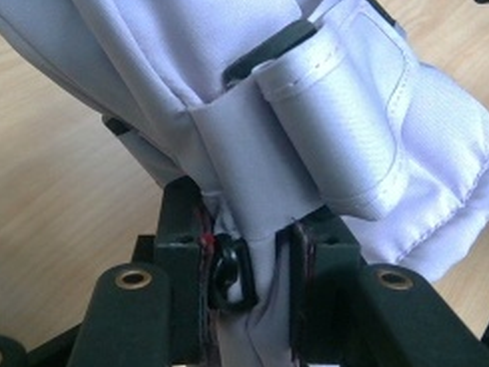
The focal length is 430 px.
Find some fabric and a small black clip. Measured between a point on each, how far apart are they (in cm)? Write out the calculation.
Fabric: pixel (348, 132), depth ≈ 7.7 cm
Small black clip: pixel (230, 270), depth ≈ 8.7 cm
Gap in the image plane ≈ 3.3 cm
Depth gap = 8.7 − 7.7 = 1.0 cm
Straight-line distance = √(gap in the image plane² + depth gap²) = √(3.3² + 1.0²) = 3.4 cm
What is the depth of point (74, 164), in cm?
25.2
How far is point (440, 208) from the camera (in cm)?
12.6
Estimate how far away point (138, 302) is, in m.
0.066
